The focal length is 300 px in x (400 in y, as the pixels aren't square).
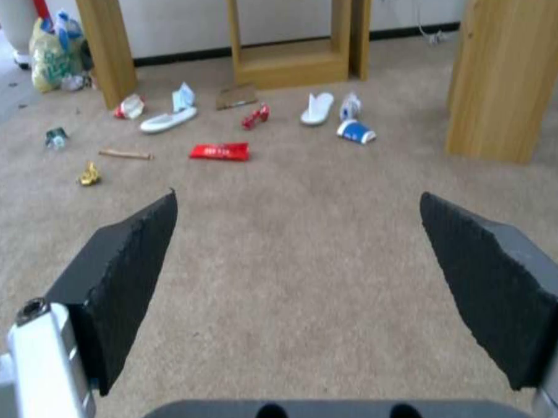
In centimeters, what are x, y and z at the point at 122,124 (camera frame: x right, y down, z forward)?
(-73.6, -29.7, 137.7)

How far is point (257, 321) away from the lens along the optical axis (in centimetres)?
62.0

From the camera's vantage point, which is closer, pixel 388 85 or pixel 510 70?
pixel 510 70

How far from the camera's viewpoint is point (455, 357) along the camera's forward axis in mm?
539

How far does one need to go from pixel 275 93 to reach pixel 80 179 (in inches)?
35.29

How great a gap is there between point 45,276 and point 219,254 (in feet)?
1.461

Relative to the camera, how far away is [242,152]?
1049mm

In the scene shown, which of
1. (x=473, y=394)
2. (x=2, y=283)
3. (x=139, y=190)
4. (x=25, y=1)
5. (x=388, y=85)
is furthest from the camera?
(x=25, y=1)

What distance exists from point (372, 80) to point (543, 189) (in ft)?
2.804

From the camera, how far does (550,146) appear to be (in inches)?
38.66

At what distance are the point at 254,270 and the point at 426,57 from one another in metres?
1.562

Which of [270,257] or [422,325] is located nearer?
[422,325]

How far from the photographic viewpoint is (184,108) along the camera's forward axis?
4.644 ft

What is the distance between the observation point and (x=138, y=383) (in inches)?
21.51

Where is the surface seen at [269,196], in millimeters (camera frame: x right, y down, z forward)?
(-32, -30, 913)

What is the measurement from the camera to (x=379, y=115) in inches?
48.79

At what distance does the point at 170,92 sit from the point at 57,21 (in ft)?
2.696

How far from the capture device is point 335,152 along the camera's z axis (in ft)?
3.462

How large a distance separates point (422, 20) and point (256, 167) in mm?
1696

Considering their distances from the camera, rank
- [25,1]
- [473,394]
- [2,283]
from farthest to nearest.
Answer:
[25,1] > [2,283] > [473,394]

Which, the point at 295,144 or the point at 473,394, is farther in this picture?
the point at 295,144

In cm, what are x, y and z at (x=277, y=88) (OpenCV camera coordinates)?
(-0.8, -46.3, 152.1)

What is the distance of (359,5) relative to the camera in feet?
4.644
